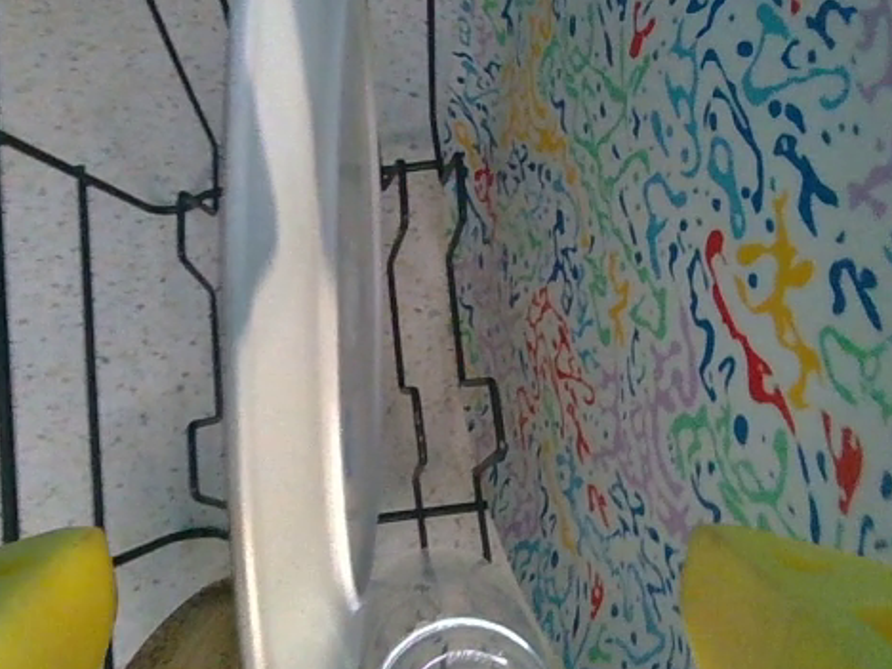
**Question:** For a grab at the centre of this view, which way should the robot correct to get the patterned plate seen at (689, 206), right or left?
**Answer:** Right

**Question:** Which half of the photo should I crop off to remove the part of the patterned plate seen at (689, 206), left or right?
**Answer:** Right

